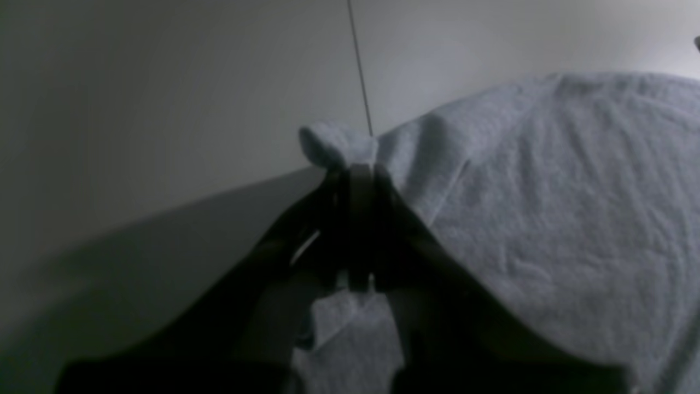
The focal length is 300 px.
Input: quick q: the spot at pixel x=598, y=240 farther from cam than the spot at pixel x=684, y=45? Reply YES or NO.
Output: NO.
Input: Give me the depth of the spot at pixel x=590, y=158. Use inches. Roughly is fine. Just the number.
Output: 7
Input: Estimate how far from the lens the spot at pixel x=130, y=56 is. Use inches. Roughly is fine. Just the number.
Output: 6
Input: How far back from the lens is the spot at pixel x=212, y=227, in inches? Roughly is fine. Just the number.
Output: 6
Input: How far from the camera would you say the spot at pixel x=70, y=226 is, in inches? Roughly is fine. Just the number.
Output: 5
